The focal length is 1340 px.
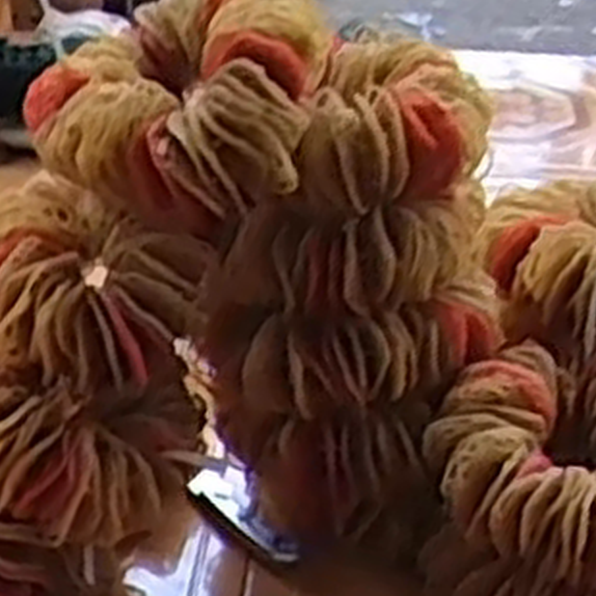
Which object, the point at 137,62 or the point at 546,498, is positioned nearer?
the point at 546,498

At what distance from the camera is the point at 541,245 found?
864 millimetres

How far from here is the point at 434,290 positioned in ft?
2.622

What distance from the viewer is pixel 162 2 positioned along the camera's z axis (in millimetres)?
834

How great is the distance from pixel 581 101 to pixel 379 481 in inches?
38.26

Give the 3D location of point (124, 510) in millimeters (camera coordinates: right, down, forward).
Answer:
(-100, 122, 756)

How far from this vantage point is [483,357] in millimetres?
852

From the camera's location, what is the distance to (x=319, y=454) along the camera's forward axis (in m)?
0.809

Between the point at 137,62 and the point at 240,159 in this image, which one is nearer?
the point at 240,159

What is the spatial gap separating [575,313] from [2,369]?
1.191 ft

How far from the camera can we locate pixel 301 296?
78.3cm

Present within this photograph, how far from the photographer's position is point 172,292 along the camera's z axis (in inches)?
30.31

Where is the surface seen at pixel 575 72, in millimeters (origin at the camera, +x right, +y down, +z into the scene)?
(337, -272, 1679)

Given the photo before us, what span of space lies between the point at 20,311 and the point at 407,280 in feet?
0.730

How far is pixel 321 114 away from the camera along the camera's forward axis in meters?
0.761

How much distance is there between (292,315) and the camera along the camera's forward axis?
791 millimetres

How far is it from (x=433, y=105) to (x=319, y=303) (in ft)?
0.423

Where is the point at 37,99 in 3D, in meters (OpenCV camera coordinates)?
(-0.154, -0.117, 0.795)

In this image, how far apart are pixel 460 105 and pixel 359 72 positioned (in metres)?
0.085

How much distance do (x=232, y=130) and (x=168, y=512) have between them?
8.88 inches
